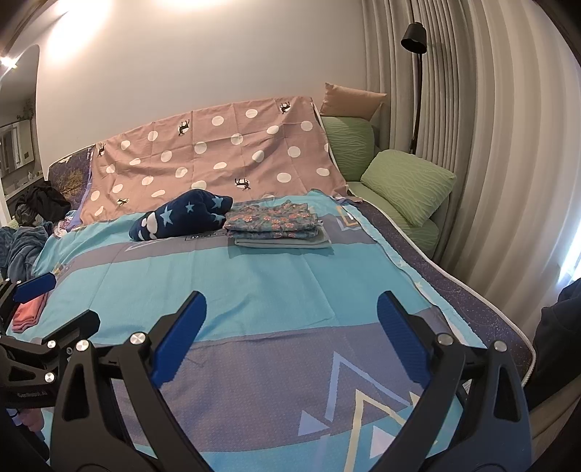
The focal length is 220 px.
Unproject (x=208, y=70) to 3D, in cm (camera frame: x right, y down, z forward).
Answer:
(-49.8, -96.9, 102.9)

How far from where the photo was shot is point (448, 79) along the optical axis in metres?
0.644

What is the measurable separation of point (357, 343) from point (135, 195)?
1.071m

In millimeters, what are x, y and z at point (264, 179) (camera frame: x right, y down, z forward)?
(-121, -234, 1005)

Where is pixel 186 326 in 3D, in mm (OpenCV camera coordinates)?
(-46, 43, 85)

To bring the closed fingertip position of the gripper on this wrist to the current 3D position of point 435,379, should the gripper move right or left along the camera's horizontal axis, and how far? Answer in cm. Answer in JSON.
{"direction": "right", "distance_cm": 4.3}

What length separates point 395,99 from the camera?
1074mm

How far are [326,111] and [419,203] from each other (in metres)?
0.798

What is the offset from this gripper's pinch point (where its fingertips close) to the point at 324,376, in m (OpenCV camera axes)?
(0.042, 0.149, 0.107)

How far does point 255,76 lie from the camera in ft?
3.677

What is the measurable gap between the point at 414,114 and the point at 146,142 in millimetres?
1526

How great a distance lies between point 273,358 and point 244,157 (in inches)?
38.53

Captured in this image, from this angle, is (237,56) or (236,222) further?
(237,56)

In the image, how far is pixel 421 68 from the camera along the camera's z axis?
806 mm

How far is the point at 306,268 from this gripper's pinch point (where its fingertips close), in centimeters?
31.9

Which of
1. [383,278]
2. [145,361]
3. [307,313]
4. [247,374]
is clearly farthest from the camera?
[383,278]

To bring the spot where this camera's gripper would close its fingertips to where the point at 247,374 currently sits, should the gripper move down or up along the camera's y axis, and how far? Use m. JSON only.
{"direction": "down", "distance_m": 0.145}

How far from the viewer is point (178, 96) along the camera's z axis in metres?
1.045

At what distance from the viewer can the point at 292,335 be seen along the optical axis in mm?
295

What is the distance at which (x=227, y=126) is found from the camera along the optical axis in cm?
109.2

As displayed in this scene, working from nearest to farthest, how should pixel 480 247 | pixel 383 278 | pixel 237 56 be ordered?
pixel 383 278 < pixel 480 247 < pixel 237 56

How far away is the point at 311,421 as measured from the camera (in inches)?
7.10

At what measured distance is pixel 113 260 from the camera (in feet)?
1.411

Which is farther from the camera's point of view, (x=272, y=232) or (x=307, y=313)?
(x=272, y=232)

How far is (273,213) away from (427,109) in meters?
1.001

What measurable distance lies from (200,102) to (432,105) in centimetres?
128.8

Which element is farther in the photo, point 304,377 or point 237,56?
point 237,56
